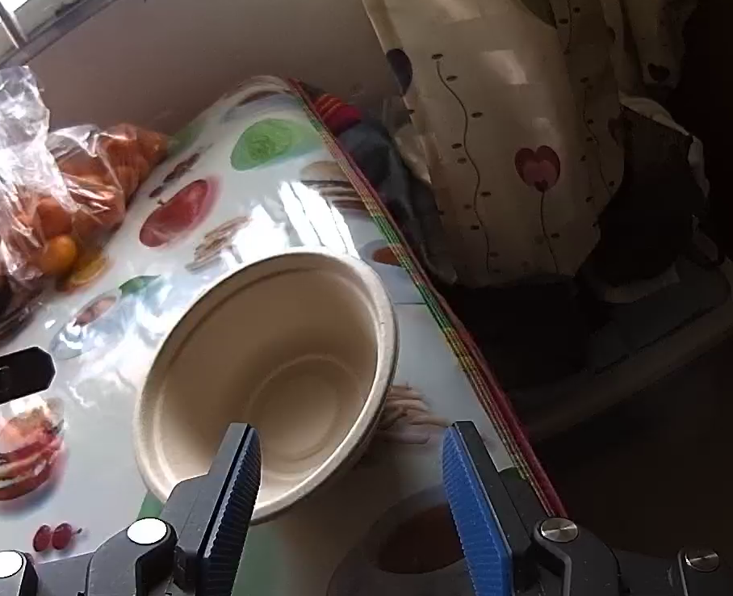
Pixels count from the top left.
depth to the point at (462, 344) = 24.9cm
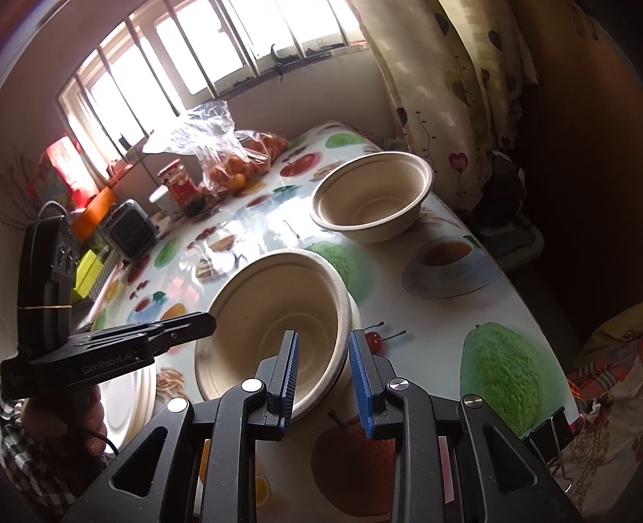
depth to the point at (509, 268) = 53.0cm
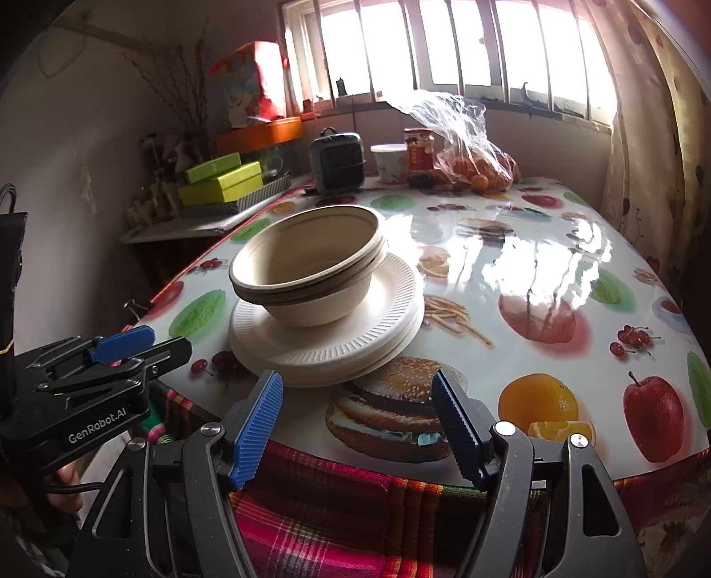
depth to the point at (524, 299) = 23.3cm
